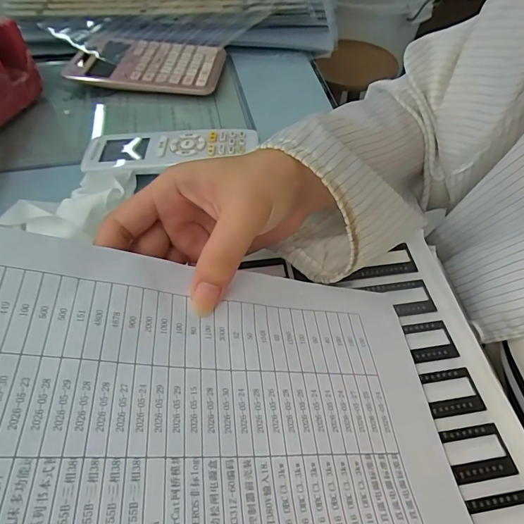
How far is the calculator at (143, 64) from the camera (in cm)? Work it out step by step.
Opposite edges: (69, 62), (221, 72)
Actual span ≈ 19.0 cm
Apparent span = sqrt((221 - 69)^2 + (72 - 62)^2) = 152 px
Focal length ≈ 410 px
Distance from the camera = focal length * actual span / apparent span = 410 * 19.0 / 152 = 51.2 cm
